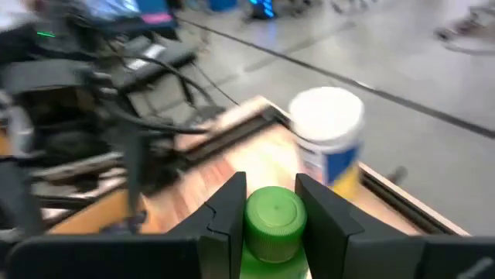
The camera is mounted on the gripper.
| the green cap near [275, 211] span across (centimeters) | 2 |
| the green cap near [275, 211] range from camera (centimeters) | 8 |
